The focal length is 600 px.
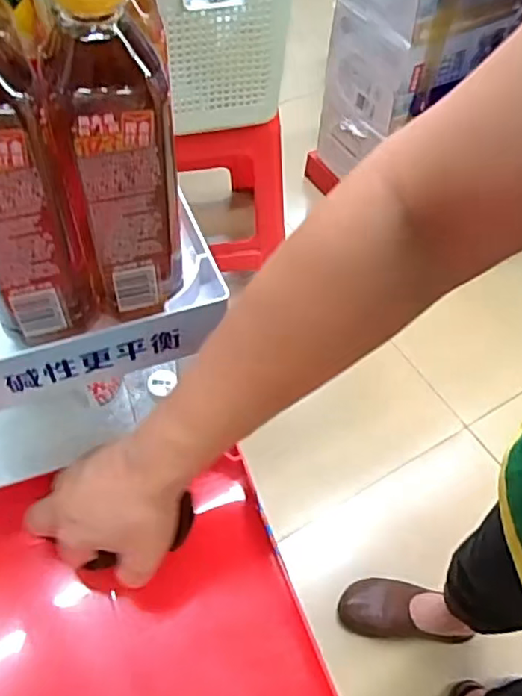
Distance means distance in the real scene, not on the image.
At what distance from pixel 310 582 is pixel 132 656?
75.4 cm

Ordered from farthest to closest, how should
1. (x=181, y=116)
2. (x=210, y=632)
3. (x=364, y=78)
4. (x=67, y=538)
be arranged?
(x=364, y=78) > (x=181, y=116) > (x=210, y=632) > (x=67, y=538)

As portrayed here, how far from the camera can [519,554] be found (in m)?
0.59

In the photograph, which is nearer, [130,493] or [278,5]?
[130,493]

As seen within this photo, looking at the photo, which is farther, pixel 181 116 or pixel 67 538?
pixel 181 116

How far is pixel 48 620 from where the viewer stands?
40.5 cm

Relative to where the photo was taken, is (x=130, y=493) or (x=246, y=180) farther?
(x=246, y=180)

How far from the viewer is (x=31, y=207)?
11.21 inches

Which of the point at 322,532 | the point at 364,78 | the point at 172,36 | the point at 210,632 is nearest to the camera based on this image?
the point at 210,632

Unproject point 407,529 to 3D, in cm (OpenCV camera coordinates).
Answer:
(28.1, 34.7, 116.4)

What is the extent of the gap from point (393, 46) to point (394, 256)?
1170 millimetres

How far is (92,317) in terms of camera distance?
0.37 meters

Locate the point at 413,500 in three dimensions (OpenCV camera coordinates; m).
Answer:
(0.303, 0.302, 1.200)

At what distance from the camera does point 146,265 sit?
13.48 inches

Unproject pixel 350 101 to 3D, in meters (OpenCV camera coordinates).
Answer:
(0.216, -0.595, 1.423)

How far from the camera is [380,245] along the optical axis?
257mm

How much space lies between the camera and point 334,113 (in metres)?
1.49

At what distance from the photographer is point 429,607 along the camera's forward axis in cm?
100.7

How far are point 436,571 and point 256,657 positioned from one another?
0.81 metres

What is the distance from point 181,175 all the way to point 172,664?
1.38 m

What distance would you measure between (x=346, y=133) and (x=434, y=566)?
3.319ft

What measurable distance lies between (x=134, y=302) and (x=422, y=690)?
0.96 metres

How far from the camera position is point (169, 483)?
1.125 feet
